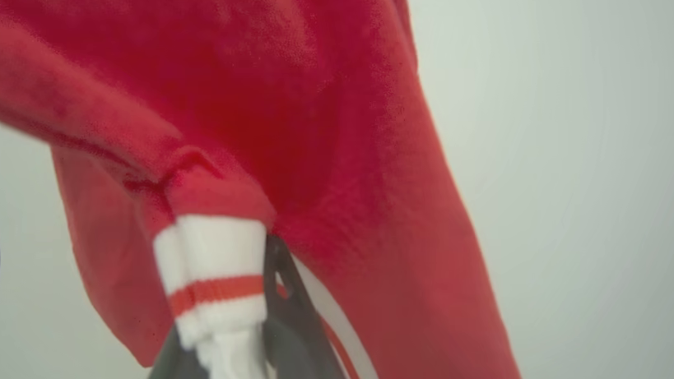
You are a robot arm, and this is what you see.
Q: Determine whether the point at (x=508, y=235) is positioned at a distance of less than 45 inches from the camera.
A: Yes
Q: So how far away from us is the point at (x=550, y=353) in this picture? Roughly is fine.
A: Roughly 25 inches
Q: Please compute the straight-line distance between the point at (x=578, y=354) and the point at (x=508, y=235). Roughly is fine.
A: Roughly 7 inches
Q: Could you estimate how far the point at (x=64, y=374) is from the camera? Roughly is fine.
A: Roughly 21 inches
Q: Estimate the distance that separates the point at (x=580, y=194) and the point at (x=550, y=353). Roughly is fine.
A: Roughly 10 inches
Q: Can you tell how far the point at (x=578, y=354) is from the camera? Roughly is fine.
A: Roughly 23 inches
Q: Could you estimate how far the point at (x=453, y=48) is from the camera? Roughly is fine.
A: Roughly 25 inches
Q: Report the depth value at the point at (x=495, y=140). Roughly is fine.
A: Roughly 24 inches
